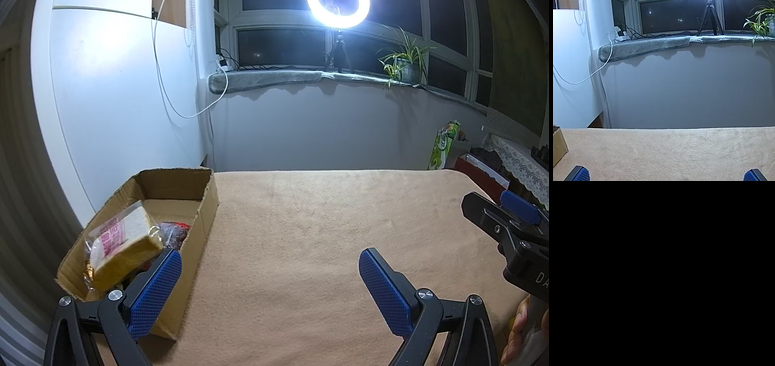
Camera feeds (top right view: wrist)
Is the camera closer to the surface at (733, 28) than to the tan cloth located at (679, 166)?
no
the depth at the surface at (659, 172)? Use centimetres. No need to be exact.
31 centimetres
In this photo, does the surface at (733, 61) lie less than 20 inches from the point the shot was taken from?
no
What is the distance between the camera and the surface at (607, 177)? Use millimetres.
301 millimetres
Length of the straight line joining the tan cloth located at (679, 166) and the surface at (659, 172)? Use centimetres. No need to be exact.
4 centimetres
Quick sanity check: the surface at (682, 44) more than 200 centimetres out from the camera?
no
